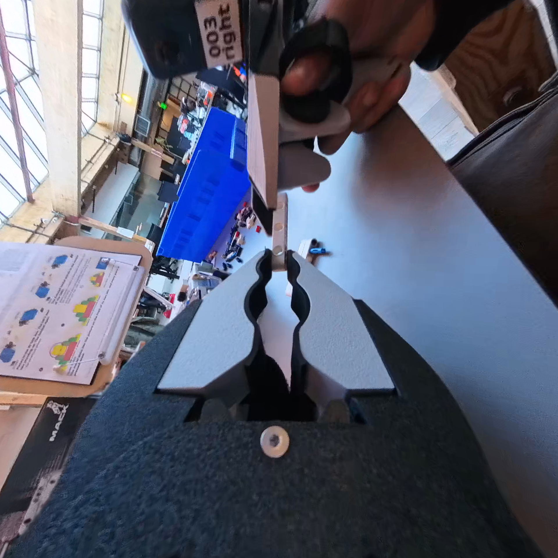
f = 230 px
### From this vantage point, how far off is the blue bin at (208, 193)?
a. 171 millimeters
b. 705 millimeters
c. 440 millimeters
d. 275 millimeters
c

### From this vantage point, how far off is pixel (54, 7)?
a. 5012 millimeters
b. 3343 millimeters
b

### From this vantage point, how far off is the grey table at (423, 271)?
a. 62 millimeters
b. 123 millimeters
b

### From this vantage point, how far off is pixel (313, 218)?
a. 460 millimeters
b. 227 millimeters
b

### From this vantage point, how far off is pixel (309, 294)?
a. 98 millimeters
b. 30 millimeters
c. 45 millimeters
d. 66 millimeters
a

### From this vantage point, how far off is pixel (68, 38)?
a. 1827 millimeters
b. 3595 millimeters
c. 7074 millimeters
b

